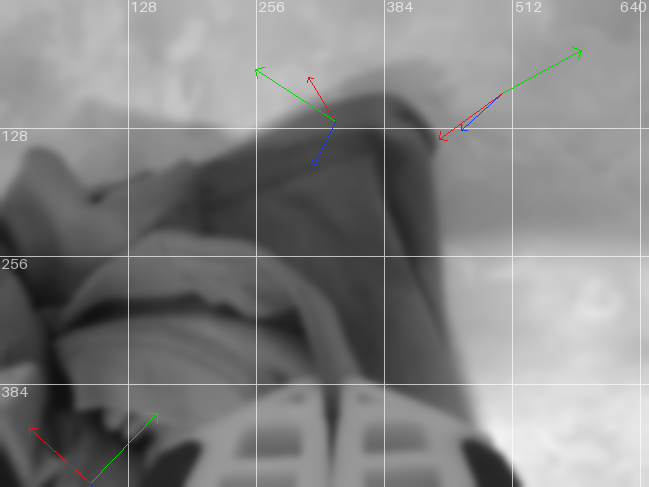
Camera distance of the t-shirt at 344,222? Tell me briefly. The t-shirt at 344,222 sits 0.167 m from the camera.
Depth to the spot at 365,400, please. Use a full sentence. The distance between the lens and the spot at 365,400 is 0.080 m.
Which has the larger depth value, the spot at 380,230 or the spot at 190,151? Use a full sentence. Seen from the camera, of the spot at 380,230 and the spot at 190,151 the further one is the spot at 190,151.
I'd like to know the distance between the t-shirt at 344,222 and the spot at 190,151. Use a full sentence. The t-shirt at 344,222 and the spot at 190,151 sit about 0.090 m from each other.
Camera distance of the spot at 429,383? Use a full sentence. Looking through the camera, the spot at 429,383 is about 0.156 m away.
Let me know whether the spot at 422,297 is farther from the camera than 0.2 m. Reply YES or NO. NO.
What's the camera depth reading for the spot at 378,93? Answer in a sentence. The distance from the camera to the spot at 378,93 comes out to 0.160 m.
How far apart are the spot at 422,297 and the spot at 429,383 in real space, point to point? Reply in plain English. Straight-line distance, the spot at 422,297 to the spot at 429,383: 0.034 m.
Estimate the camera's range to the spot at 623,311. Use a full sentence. The picture puts the spot at 623,311 at a depth of 0.147 m.
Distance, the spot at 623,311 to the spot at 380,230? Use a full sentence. The segment joining the spot at 623,311 and the spot at 380,230 has a length of 0.096 m.
